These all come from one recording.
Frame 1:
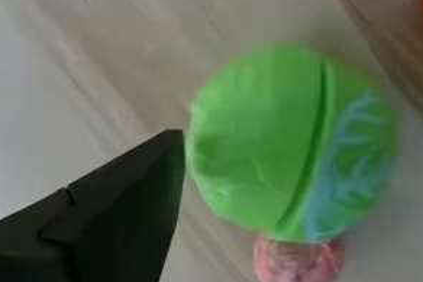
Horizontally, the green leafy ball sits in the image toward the right.
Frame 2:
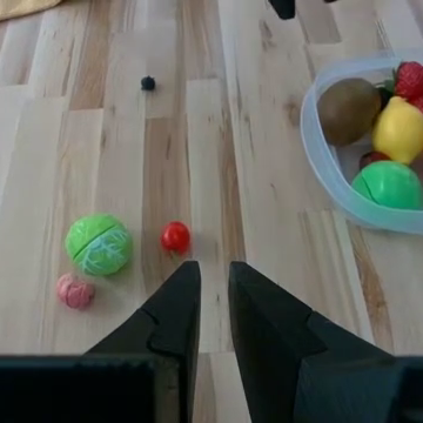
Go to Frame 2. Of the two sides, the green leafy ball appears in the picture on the left.
